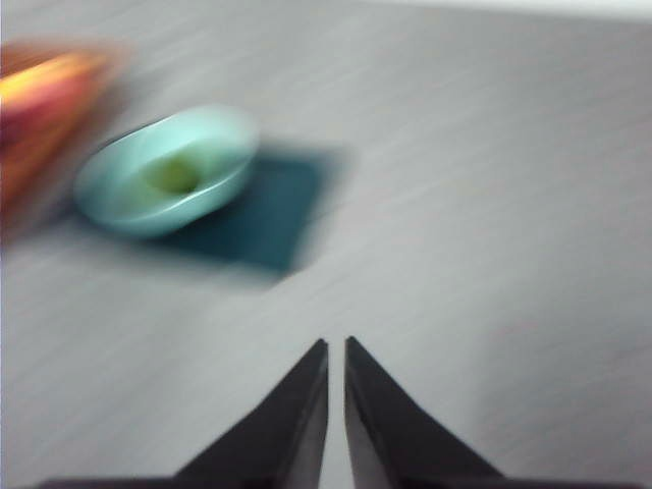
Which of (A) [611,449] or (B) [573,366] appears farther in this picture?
(B) [573,366]

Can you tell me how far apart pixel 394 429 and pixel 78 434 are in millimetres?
350

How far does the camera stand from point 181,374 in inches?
14.52

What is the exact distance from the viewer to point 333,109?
56.8 centimetres

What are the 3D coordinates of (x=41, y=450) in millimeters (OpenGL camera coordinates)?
(-214, -152, -335)

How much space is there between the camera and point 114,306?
0.410 meters

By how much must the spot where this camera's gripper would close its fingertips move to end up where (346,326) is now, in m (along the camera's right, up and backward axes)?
(0.010, -0.041, -0.266)

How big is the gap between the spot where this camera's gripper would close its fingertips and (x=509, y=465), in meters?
0.263

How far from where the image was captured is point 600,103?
55.3 cm

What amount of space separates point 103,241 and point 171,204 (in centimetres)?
9.8

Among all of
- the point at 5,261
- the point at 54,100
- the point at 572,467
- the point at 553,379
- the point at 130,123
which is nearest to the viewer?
the point at 572,467

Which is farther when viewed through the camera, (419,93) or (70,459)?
(419,93)

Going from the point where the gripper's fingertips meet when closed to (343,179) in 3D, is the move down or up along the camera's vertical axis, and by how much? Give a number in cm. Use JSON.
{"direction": "up", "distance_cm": 9.8}

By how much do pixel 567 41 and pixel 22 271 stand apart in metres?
0.714

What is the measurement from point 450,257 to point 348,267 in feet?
0.314

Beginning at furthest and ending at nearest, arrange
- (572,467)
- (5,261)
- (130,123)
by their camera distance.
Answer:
(130,123), (5,261), (572,467)

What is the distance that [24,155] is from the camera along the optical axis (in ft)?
1.519

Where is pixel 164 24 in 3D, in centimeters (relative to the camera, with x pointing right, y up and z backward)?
(-25.8, 33.2, -70.2)

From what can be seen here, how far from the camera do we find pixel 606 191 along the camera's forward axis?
46.8 cm

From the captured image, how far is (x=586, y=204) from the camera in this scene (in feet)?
1.507

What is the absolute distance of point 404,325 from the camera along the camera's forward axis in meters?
0.388

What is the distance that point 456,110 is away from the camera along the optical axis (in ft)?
1.829

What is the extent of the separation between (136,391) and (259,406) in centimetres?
32.1

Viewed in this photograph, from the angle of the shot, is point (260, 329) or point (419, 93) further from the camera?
point (419, 93)

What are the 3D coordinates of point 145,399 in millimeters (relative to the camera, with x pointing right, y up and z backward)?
(-146, -121, -357)

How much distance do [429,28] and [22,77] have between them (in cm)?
52.2

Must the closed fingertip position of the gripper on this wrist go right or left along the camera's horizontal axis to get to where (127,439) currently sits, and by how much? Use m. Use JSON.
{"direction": "left", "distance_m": 0.153}
